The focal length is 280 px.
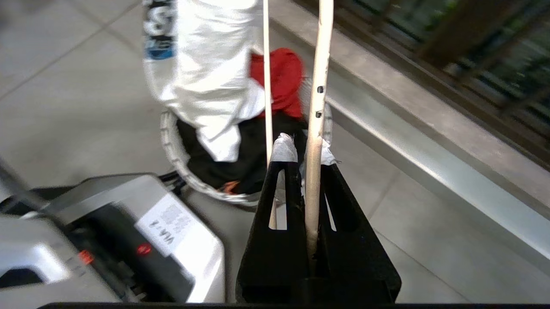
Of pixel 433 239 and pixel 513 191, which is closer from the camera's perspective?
pixel 513 191

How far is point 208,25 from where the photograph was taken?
0.374 metres

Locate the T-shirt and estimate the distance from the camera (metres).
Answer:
(205,63), 0.438 metres

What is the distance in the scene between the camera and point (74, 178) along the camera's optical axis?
0.877 m

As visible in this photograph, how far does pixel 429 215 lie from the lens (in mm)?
929

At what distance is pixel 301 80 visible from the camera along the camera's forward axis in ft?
2.135

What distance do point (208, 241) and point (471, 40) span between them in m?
0.746

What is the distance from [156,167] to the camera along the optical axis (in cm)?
91.3

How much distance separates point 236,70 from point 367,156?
2.208 ft

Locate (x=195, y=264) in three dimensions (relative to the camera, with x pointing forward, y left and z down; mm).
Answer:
(588, 168, 231)

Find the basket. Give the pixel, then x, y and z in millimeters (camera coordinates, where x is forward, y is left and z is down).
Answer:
(171, 145), at (595, 219, -20)

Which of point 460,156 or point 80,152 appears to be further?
point 80,152

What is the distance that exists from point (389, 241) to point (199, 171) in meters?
0.654

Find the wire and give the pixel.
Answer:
[320,63]

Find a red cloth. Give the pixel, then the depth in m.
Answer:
(279, 81), 0.616 m

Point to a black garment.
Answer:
(240, 167)

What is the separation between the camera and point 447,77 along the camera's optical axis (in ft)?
2.370

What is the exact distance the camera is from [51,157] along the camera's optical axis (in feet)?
2.936

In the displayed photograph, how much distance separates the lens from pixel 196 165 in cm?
59.5

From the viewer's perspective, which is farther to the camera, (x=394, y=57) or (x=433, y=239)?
(x=433, y=239)

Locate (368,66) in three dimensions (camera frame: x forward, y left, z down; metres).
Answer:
(0.776, -0.259, -0.246)

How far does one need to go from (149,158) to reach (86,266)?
1.884ft
